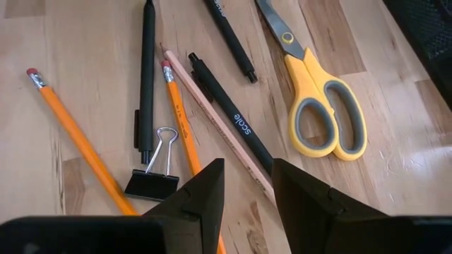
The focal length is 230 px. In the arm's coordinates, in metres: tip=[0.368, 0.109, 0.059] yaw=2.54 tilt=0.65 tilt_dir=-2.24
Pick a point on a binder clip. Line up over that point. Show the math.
Binder clip: at (151, 185)
Going straight down, the gripper lands at: (240, 177)
Error right in the image ≈ -0.061 m
Error up in the image ≈ -0.007 m
Image right, in the arm's axes = (cos(yaw), sin(yaw)) = (cos(2.54), sin(2.54)) = (-0.824, 0.566)
Image up, in the arm's axes = (-sin(yaw), cos(yaw)) = (-0.566, -0.824)
Move = error right × image right + error up × image up = -0.061 × (-0.824, 0.566) + (-0.007) × (-0.566, -0.824) = (0.054, -0.029) m
Target = tip + move = (0.368, 0.109) + (0.054, -0.029) = (0.422, 0.080) m
Distance to move = √(0.054² + (-0.029)²) = 0.061 m
Lined up before moving (within 0.02 m)? 0.061 ≥ 0.02, so no
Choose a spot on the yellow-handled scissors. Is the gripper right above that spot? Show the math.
Yellow-handled scissors: at (314, 82)
Going straight down, the gripper lands at: (240, 177)
Error right in the image ≈ 0.062 m
Error up in the image ≈ 0.076 m
Image right, in the arm's axes = (cos(yaw), sin(yaw)) = (cos(2.54), sin(2.54)) = (-0.824, 0.566)
Image up, in the arm's axes = (-sin(yaw), cos(yaw)) = (-0.566, -0.824)
Move = error right × image right + error up × image up = 0.062 × (-0.824, 0.566) + 0.076 × (-0.566, -0.824) = (-0.094, -0.028) m
Target = tip + move = (0.368, 0.109) + (-0.094, -0.028) = (0.274, 0.081) m
Distance to move = √((-0.094)² + (-0.028)²) = 0.098 m
Lined up (within 0.02 m)? 0.098 ≥ 0.02, so no
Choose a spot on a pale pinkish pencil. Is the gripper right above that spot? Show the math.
Pale pinkish pencil: at (236, 147)
Going straight down, the gripper lands at: (240, 177)
Error right in the image ≈ -0.003 m
Error up in the image ≈ 0.022 m
Image right, in the arm's axes = (cos(yaw), sin(yaw)) = (cos(2.54), sin(2.54)) = (-0.824, 0.566)
Image up, in the arm's axes = (-sin(yaw), cos(yaw)) = (-0.566, -0.824)
Move = error right × image right + error up × image up = -0.003 × (-0.824, 0.566) + 0.022 × (-0.566, -0.824) = (-0.010, -0.020) m
Target = tip + move = (0.368, 0.109) + (-0.010, -0.020) = (0.358, 0.089) m
Distance to move = √((-0.010)² + (-0.020)²) = 0.022 m
Lined up (within 0.02 m)? 0.022 ≥ 0.02, so no
